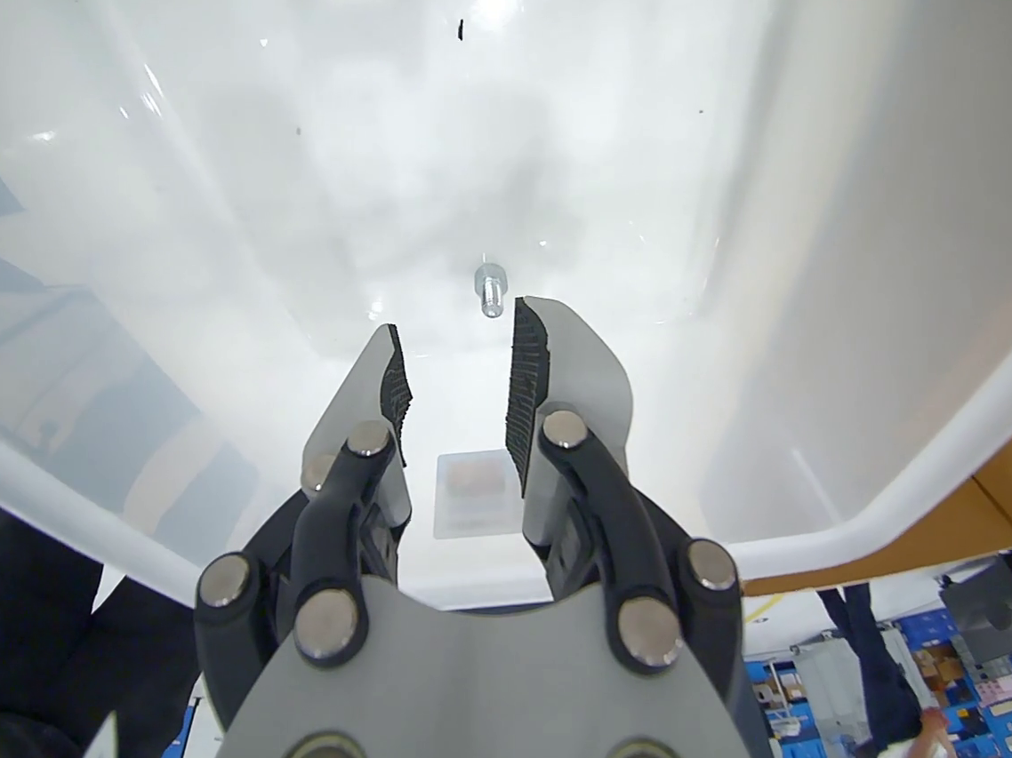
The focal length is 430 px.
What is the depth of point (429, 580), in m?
0.131
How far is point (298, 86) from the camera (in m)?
0.118
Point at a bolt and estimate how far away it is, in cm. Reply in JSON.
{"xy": [490, 288], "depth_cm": 15.9}
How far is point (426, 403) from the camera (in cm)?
22.1
